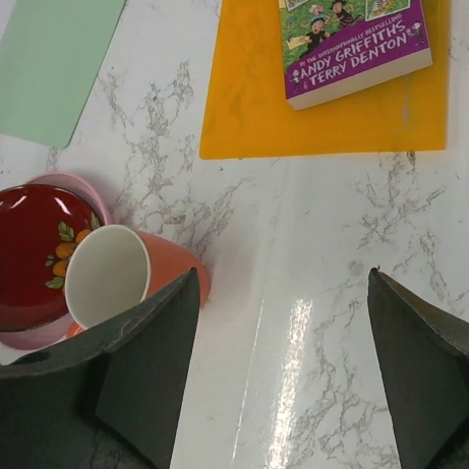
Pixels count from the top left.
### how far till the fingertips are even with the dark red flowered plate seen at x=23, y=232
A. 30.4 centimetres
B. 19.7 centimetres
B

